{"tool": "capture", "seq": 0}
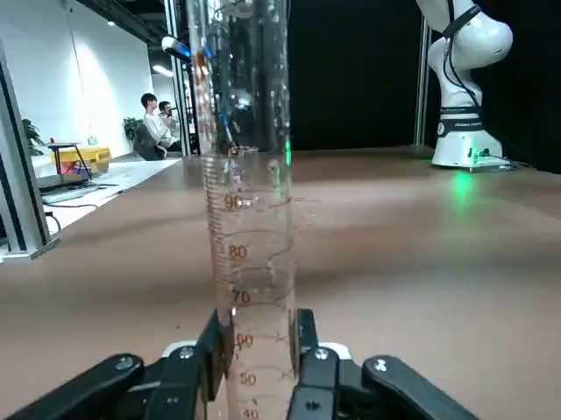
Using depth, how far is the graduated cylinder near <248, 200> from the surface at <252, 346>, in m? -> 0.053
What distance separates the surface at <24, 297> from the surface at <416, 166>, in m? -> 1.049
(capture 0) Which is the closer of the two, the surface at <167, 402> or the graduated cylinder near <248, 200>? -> surface at <167, 402>
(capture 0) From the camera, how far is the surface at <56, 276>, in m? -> 0.442
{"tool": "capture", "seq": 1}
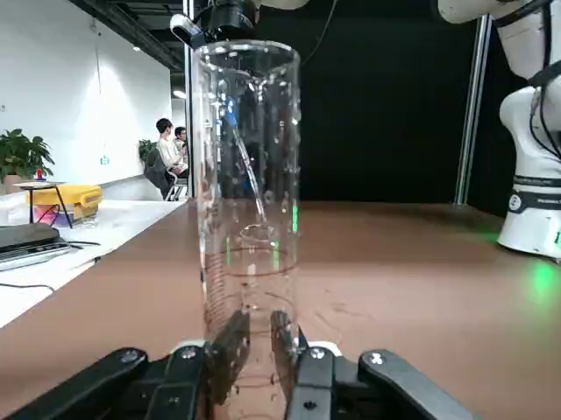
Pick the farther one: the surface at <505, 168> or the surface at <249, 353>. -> surface at <505, 168>
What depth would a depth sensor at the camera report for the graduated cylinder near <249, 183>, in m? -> 0.108
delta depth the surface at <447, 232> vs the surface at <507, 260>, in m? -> 0.232
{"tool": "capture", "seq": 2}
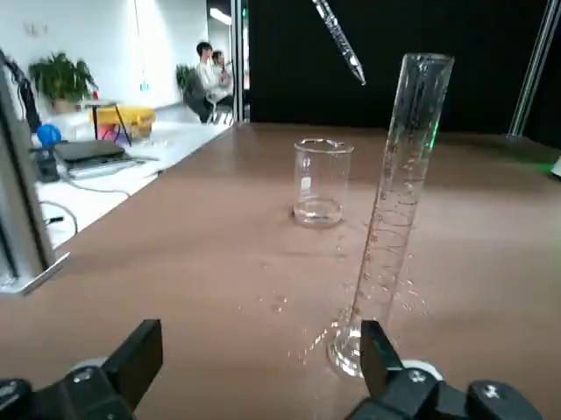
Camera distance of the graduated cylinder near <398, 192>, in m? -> 0.215
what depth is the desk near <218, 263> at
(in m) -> 0.430
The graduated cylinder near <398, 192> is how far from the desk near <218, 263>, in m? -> 0.274
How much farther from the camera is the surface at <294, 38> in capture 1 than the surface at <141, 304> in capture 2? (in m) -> 0.991
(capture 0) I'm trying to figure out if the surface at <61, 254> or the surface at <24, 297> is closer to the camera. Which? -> surface at <24, 297>
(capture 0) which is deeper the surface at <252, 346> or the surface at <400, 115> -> surface at <400, 115>
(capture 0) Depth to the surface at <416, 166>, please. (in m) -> 1.096
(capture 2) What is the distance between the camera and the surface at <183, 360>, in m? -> 0.288
